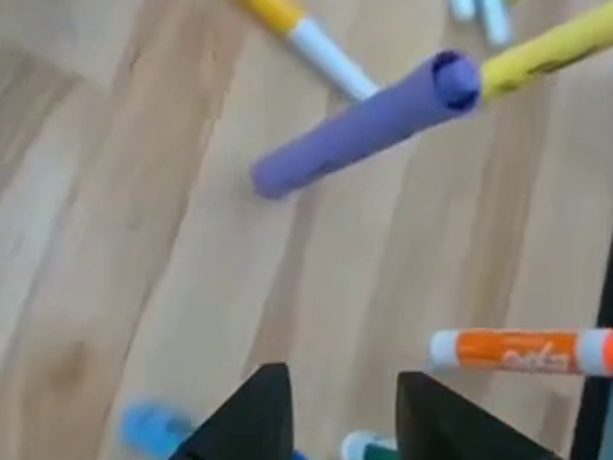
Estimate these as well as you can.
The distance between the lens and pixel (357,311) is 295 mm.
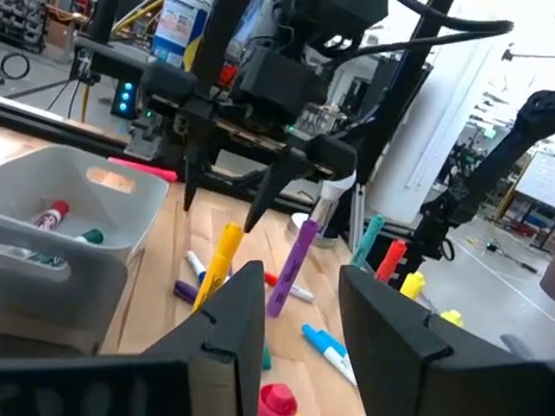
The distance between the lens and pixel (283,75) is 296 mm.
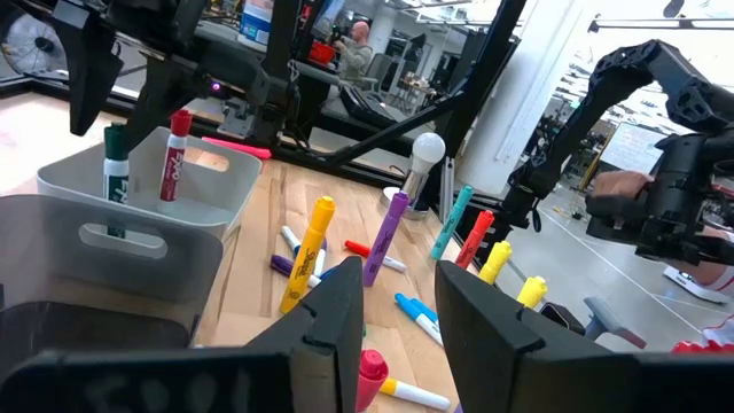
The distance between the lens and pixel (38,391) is 36 mm.
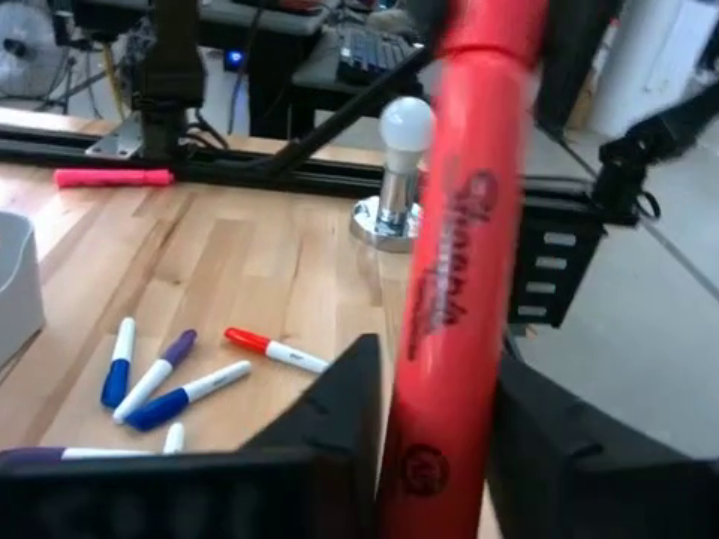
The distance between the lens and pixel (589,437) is 62 mm.
